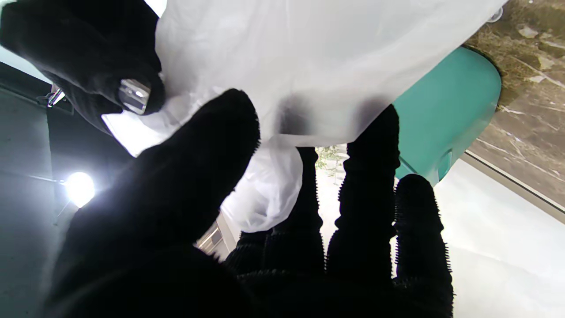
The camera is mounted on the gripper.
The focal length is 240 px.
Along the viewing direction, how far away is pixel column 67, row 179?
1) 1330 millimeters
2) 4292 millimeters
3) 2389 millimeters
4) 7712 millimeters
3
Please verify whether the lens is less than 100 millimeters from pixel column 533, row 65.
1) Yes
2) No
2
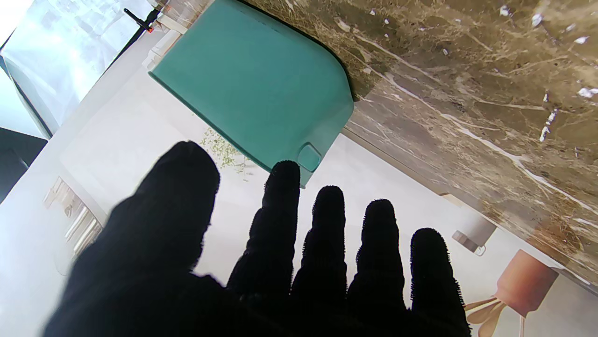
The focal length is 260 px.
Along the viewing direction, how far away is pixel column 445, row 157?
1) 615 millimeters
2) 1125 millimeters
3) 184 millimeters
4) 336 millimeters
4
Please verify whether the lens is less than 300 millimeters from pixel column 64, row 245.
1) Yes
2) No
2
